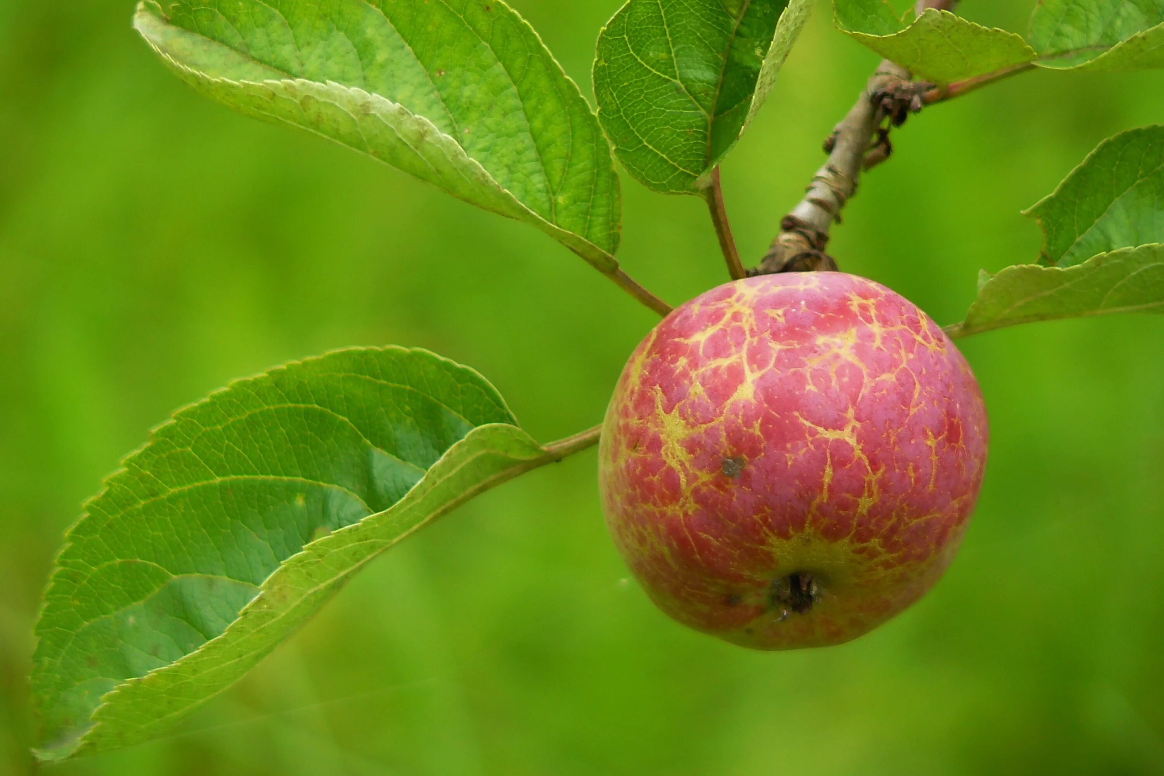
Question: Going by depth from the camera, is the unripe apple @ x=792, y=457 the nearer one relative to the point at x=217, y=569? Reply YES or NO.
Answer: YES

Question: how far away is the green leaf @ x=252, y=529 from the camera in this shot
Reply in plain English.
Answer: It's roughly 272 mm from the lens.

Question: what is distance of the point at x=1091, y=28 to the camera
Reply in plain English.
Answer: Roughly 270 mm from the viewpoint.

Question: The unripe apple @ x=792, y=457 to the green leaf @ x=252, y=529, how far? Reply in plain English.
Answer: It's about 95 mm.

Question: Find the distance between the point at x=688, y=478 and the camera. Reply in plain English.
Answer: It's about 238 mm away.

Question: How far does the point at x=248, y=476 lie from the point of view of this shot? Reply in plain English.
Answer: The point at x=248, y=476 sits about 272 mm away.

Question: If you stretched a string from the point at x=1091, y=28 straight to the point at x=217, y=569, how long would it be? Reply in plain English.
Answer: Roughly 169 mm in a straight line.

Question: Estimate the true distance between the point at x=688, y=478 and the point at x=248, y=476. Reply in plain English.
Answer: Straight line: 79 mm.

